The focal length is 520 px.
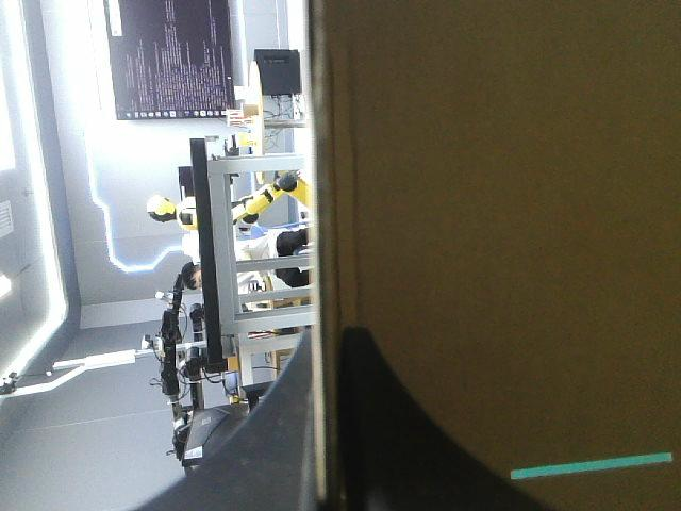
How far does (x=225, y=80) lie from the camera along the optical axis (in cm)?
466.8

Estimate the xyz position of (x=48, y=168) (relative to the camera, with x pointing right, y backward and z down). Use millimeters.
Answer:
(-2387, -4407, -504)

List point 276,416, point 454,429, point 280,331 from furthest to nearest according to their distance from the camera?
1. point 280,331
2. point 454,429
3. point 276,416

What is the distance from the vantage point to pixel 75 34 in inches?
173.65

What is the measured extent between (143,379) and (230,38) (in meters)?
2.903

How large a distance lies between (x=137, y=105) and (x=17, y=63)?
0.908m

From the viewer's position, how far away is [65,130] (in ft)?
14.739

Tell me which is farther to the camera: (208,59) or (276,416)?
(208,59)

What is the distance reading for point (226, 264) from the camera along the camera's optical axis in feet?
5.254

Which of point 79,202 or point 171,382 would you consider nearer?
point 171,382

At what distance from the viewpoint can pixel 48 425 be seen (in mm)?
3265

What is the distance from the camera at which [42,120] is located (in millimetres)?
4361

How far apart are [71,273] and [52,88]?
5.144 feet

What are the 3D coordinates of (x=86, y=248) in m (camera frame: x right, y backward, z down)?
(-2.184, -4.641, 0.168)

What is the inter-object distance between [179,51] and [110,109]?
0.769m

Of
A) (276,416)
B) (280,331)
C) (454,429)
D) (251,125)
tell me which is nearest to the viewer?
(276,416)

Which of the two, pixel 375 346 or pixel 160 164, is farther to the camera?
pixel 160 164

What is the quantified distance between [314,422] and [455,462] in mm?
21

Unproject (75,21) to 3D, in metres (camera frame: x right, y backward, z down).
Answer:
(-2.160, -4.398, -1.719)

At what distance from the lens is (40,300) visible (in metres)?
4.244

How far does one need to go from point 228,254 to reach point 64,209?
140.96 inches

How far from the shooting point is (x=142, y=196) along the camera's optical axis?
466.3 cm

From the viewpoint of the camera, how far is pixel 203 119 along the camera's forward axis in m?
4.678
